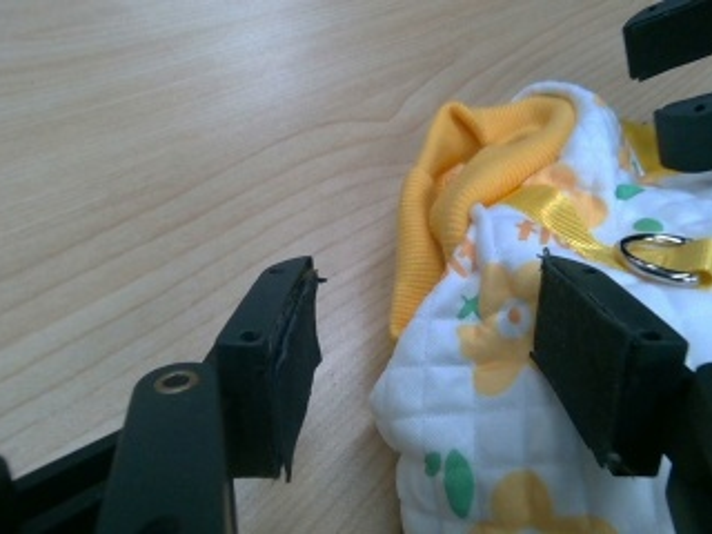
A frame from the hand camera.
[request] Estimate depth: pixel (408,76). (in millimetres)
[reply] about 225 mm
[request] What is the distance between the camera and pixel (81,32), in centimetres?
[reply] about 20.7 cm
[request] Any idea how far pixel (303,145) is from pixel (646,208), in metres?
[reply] about 0.123 m
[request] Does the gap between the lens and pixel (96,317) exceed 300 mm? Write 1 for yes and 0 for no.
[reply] 0
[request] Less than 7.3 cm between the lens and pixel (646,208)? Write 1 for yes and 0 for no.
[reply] 0
